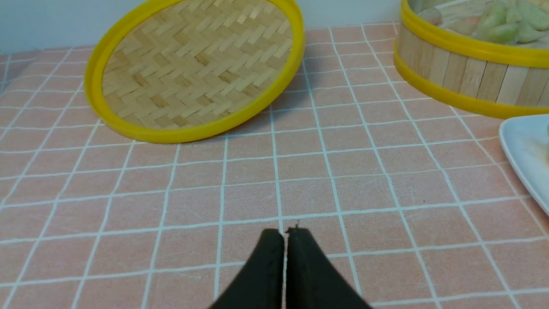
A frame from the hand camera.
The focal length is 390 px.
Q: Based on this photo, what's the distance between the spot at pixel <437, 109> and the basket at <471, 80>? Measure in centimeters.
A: Approx. 4.3 cm
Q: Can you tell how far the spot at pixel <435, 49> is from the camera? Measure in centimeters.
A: Approx. 40.9 cm
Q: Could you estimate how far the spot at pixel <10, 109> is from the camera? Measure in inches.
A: Approx. 18.2 in
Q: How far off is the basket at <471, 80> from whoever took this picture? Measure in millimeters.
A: Approx. 394 mm
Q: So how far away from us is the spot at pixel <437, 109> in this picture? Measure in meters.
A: Approx. 0.418 m
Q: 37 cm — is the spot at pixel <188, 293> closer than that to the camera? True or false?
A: True
